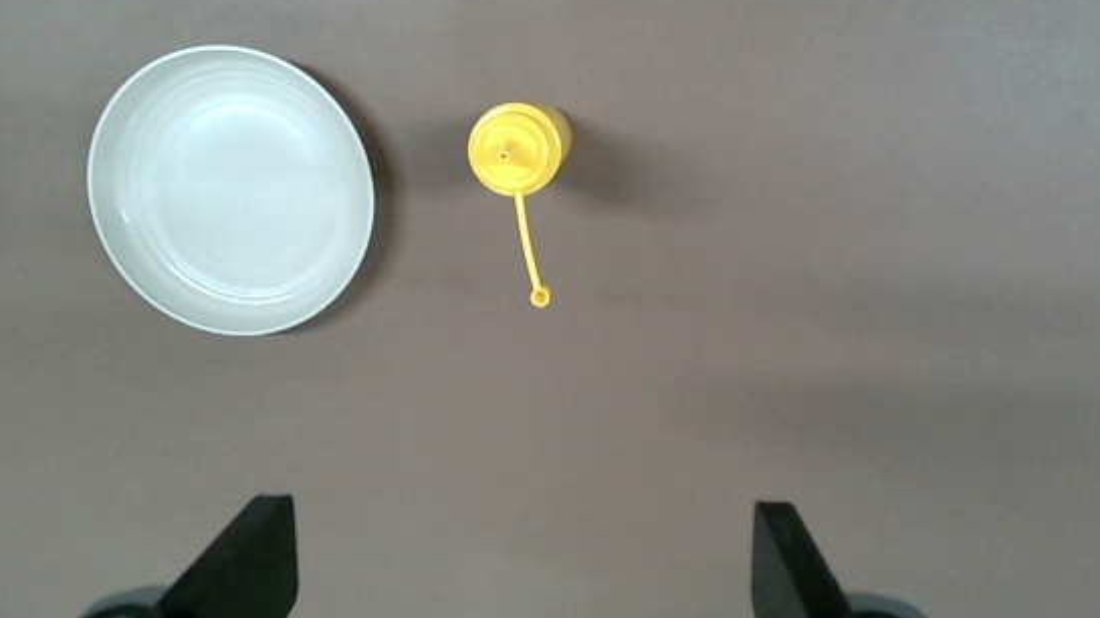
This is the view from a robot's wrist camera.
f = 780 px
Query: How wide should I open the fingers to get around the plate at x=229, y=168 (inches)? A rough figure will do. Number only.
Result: 8
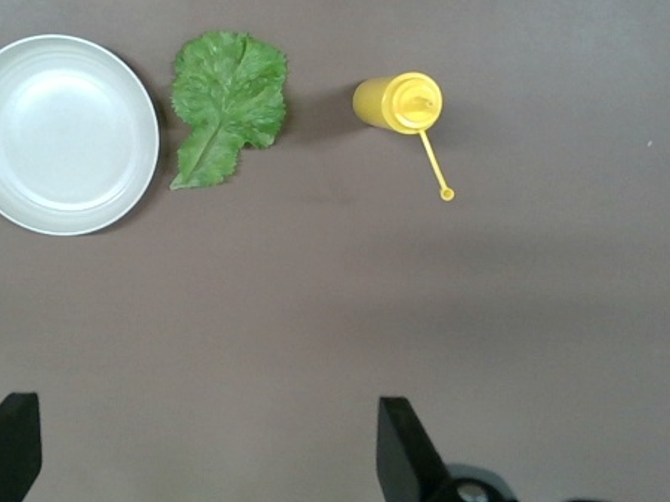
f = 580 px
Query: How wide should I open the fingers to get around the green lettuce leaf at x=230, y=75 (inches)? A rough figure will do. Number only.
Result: 4
